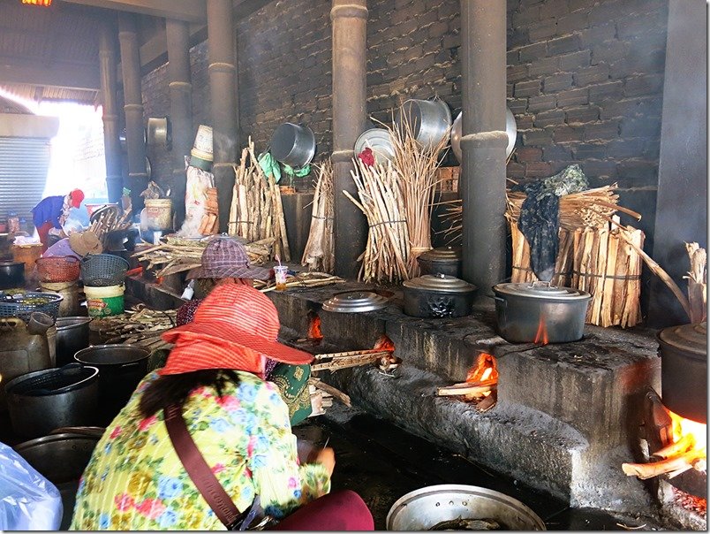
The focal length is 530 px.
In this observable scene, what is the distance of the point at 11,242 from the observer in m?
12.3

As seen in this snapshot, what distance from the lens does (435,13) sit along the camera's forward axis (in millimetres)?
6395

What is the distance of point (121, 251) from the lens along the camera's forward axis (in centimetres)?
1044

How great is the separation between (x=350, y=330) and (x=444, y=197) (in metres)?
2.14

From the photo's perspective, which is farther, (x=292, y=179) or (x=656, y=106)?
(x=292, y=179)

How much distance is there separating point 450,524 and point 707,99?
10.2 ft

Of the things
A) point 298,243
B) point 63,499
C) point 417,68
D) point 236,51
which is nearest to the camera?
point 63,499

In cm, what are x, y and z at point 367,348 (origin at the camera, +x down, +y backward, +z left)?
(74, -476, -12)

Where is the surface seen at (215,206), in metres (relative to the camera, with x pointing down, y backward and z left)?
(-1.12, -9.76, 2.59)

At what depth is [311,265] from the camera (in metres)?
7.50

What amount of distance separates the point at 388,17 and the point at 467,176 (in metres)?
3.49

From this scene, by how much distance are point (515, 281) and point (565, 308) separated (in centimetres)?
115

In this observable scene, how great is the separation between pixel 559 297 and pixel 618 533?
4.64 feet

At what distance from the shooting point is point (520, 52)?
5.45 meters

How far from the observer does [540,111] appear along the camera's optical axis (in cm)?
532

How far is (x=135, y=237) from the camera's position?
1119cm

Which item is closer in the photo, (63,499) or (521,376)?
(63,499)

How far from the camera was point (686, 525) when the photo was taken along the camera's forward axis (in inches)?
111

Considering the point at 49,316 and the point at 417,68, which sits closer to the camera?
the point at 49,316

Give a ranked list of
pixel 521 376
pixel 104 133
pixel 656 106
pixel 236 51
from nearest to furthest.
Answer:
1. pixel 521 376
2. pixel 656 106
3. pixel 236 51
4. pixel 104 133

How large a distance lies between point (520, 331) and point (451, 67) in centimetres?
383

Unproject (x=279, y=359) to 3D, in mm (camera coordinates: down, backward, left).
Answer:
(356, -2037, 292)

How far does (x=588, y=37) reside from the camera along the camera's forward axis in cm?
483
